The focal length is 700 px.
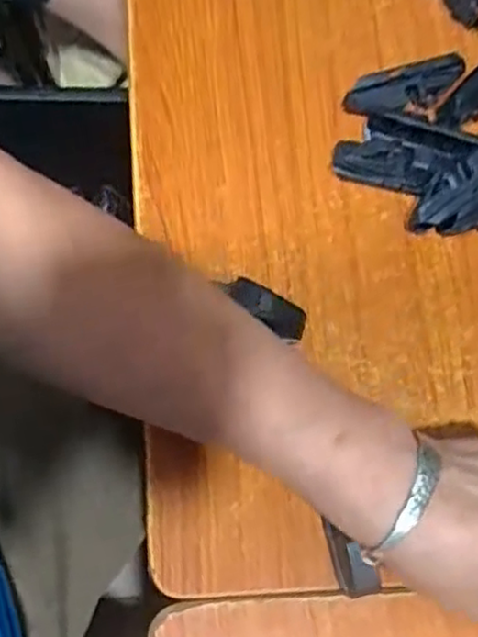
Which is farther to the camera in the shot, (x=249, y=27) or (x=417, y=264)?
(x=249, y=27)

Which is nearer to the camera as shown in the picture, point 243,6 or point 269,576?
point 269,576

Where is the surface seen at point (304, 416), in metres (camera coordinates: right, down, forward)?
(0.026, 0.040, 0.280)

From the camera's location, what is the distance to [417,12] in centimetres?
51.0

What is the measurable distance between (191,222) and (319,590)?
21.7cm

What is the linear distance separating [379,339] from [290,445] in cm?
13.8

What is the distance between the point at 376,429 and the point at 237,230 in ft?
0.558

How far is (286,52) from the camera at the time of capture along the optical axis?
0.476m

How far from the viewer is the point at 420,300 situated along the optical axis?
41.0 centimetres

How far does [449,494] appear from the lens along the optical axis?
11.03 inches

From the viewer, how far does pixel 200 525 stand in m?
0.338

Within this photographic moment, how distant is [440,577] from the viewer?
0.898 ft

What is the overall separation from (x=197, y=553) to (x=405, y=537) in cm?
11.0

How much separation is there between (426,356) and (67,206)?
0.706ft

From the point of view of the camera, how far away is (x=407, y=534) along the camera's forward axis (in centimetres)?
27.5

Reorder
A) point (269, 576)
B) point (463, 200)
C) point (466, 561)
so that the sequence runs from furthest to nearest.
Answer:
1. point (463, 200)
2. point (269, 576)
3. point (466, 561)

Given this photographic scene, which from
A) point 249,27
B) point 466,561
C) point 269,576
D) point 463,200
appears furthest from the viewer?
point 249,27

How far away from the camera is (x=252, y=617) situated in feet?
1.056

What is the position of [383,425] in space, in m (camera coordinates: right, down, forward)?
(0.060, 0.045, 0.288)

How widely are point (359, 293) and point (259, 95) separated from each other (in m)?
0.142

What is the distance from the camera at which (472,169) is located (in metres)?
0.424

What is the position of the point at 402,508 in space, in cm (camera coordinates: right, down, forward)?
(6.6, 7.6, 27.4)

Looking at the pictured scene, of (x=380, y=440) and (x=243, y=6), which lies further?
(x=243, y=6)
